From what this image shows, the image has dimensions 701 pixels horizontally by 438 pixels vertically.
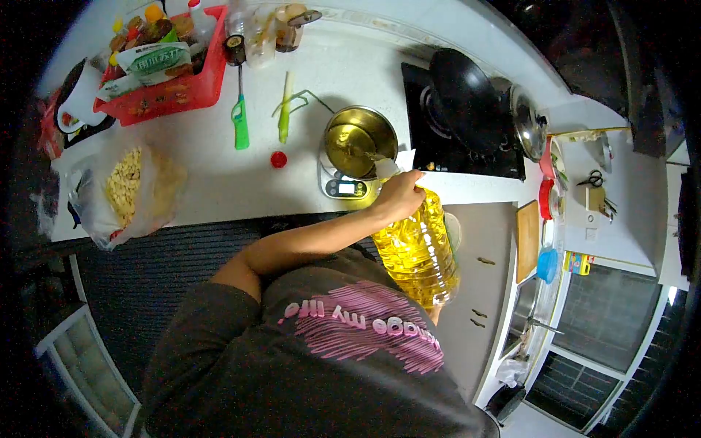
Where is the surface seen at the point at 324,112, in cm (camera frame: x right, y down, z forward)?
(-8.3, -30.5, 56.4)

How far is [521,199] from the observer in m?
0.939

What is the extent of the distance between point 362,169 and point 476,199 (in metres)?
0.530

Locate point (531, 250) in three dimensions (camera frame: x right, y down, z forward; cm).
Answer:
(100.8, 15.8, 97.6)

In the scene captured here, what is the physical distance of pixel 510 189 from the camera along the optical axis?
87.6 centimetres

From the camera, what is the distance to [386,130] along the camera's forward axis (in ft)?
1.648

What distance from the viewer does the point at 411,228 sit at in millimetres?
452

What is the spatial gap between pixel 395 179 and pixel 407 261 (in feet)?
0.654

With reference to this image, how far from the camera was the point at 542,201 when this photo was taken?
3.383ft

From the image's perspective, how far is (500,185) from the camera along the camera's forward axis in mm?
841

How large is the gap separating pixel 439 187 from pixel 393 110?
30.1cm

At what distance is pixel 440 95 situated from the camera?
656mm

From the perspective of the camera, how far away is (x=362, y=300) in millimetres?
256

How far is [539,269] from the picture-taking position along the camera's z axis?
1.050m

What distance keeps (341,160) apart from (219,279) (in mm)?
427

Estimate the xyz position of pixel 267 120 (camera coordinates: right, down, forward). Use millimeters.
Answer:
(-227, -267, 513)

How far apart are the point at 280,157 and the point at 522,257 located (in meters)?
1.216

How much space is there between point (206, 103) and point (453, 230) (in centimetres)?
135.8
